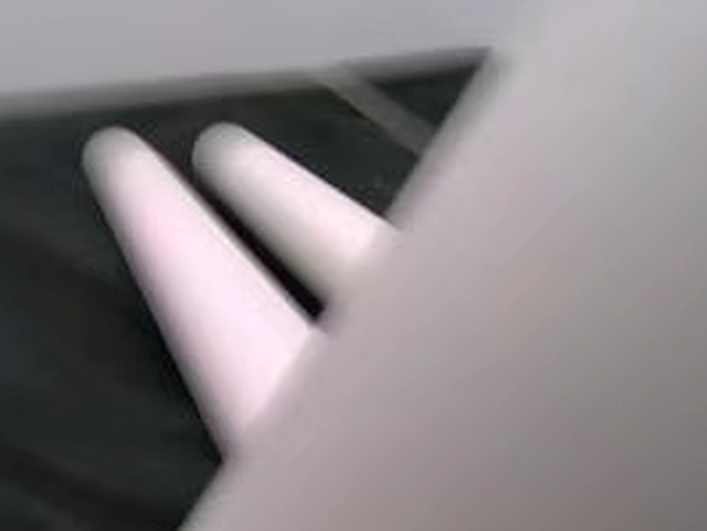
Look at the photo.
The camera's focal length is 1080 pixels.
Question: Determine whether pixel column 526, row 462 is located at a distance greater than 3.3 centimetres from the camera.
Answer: Yes.

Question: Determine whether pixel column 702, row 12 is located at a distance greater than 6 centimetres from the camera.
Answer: Yes.

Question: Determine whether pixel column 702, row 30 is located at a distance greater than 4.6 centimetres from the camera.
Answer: Yes.

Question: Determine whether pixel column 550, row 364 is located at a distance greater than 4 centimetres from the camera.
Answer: Yes.

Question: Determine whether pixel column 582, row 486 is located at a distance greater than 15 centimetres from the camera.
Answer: No.

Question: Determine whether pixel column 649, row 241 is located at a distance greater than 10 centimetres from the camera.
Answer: No.

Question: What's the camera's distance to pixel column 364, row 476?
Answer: 9.3 centimetres.

